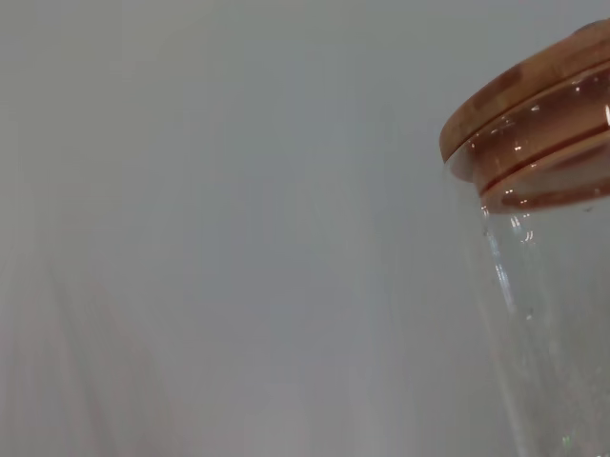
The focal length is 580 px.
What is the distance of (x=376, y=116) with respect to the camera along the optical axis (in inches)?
15.48

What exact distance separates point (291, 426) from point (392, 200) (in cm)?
16.6

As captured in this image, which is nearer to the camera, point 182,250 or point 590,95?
point 590,95

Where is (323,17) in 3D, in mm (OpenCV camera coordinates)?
(9, -153, 418)

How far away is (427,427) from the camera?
0.36 meters

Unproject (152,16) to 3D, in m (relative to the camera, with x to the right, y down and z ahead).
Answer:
(-0.130, -0.175, 0.476)

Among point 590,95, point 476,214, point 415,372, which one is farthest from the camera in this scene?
point 415,372

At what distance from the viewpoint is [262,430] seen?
0.40 meters

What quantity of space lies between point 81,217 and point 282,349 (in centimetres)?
20.8

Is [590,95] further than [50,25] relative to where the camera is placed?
No

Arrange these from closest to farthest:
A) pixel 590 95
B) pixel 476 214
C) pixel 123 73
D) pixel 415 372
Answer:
pixel 590 95
pixel 476 214
pixel 415 372
pixel 123 73

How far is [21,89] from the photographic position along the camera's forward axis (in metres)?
0.52

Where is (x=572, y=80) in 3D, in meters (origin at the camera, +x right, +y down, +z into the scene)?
(0.086, -0.050, 0.193)

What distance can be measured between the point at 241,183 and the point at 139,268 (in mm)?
107

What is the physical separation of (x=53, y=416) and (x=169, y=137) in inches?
9.47

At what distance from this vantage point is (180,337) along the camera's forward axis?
0.43 m

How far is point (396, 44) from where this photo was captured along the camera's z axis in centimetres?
39.5

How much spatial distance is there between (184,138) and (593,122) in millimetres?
319

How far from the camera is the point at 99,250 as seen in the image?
46.5cm

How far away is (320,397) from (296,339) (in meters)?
0.04

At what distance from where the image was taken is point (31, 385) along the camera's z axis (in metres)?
0.48

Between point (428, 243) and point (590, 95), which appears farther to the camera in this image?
point (428, 243)

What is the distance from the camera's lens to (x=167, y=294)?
0.44 metres
